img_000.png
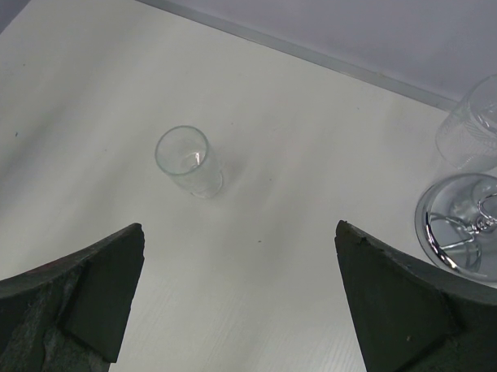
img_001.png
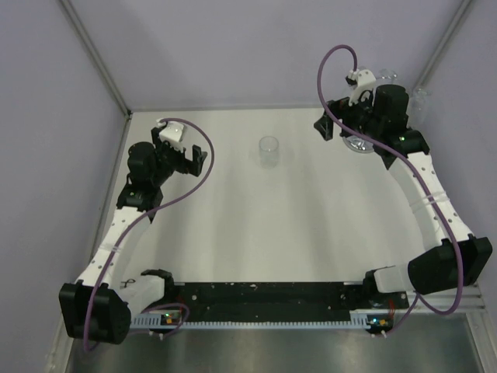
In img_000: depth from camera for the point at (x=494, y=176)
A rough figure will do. 44 centimeters
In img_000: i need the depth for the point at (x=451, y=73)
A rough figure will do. 46 centimeters
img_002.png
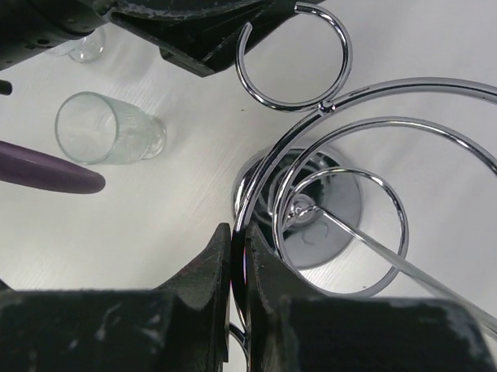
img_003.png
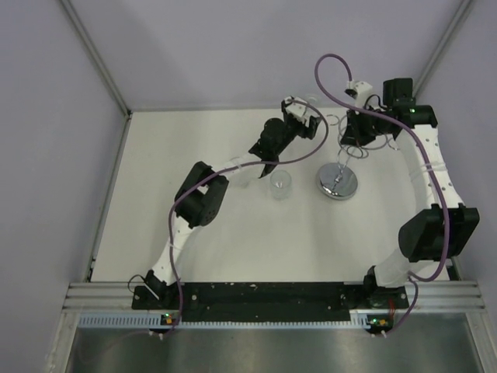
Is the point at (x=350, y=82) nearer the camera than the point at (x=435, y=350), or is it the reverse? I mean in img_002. the point at (x=435, y=350)
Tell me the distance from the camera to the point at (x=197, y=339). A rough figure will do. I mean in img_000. 42 centimeters
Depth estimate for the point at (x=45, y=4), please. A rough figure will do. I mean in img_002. 15 centimeters
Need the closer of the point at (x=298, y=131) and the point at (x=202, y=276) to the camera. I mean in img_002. the point at (x=202, y=276)
